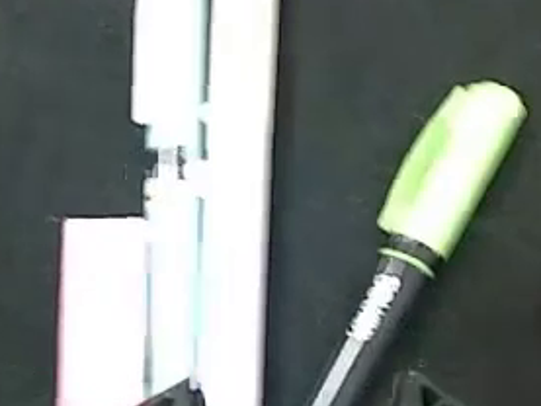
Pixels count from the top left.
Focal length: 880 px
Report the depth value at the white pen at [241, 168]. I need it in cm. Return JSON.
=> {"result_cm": 19.6}
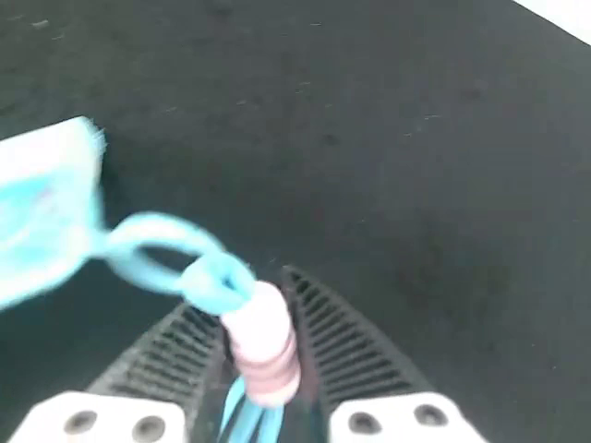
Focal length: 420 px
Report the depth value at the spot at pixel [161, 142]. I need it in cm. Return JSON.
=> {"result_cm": 28.6}
